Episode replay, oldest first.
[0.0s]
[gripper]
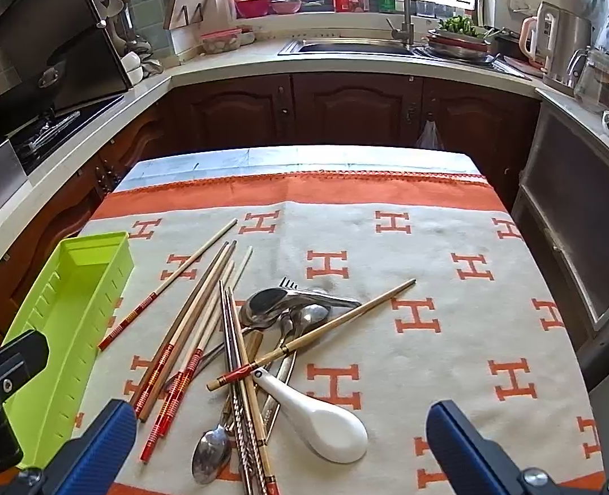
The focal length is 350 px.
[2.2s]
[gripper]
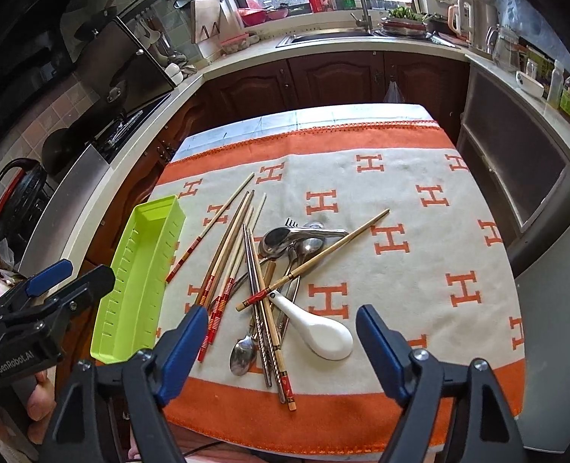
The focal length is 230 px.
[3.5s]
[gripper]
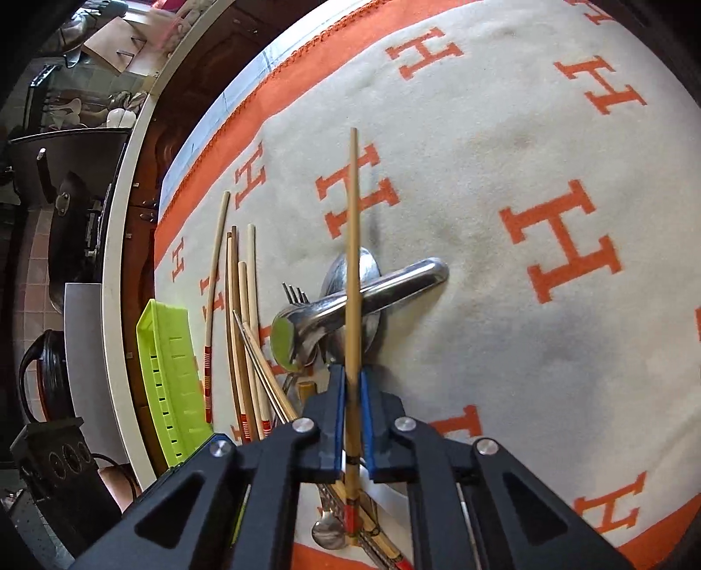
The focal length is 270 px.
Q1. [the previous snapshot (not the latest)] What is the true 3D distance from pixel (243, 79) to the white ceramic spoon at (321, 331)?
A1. 93.2 centimeters

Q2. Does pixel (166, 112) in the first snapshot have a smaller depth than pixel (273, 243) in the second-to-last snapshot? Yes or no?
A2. no

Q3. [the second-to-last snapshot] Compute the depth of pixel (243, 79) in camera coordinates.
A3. 78.0 centimeters

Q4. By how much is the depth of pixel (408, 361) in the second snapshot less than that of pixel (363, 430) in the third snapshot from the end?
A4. 16.9 centimeters

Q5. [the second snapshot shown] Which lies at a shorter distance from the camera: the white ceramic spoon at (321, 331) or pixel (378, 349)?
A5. pixel (378, 349)

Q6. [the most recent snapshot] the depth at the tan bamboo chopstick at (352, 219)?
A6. 12.9 centimeters

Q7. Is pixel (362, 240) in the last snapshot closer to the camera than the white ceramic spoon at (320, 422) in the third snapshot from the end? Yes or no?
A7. yes

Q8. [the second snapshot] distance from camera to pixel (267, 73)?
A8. 75.1 centimeters

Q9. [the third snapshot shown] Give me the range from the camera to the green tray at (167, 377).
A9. 22.3 centimeters

